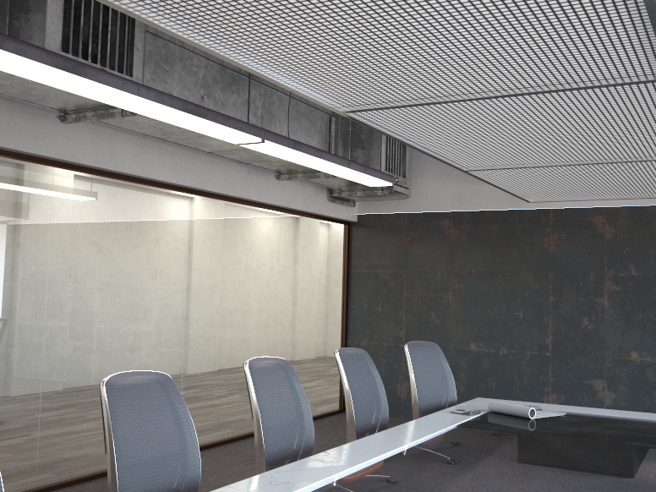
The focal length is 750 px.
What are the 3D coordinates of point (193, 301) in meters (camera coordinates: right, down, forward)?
(-1.26, 0.52, 7.05)

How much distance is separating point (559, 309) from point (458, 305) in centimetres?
119

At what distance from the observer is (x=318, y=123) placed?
6961mm

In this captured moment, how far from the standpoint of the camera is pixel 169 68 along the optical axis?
5.19m

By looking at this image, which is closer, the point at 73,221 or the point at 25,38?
the point at 25,38

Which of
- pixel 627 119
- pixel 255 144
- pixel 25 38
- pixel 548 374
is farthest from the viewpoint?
pixel 548 374

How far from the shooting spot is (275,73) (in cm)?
278

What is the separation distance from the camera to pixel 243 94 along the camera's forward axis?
5.93m

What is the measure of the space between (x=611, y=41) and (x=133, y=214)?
4.81m

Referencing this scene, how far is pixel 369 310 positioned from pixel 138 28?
5.78 m

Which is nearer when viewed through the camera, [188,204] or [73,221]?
[73,221]

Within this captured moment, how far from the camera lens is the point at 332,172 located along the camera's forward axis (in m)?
5.83

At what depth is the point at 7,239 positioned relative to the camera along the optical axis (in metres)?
5.31

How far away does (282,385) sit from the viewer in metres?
3.91

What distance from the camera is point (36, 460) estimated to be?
18.1 ft

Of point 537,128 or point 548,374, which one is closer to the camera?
point 537,128

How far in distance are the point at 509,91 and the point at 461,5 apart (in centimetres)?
88

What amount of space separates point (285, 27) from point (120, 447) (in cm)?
166

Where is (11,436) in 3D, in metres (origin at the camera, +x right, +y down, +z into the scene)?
(-2.22, 1.33, 5.34)

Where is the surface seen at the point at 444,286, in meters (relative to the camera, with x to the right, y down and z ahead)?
(1.41, 0.49, 9.05)

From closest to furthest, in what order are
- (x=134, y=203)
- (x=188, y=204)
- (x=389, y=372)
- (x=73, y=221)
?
(x=73, y=221)
(x=134, y=203)
(x=188, y=204)
(x=389, y=372)

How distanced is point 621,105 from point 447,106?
714 millimetres

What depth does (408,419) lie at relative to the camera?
29.9 ft
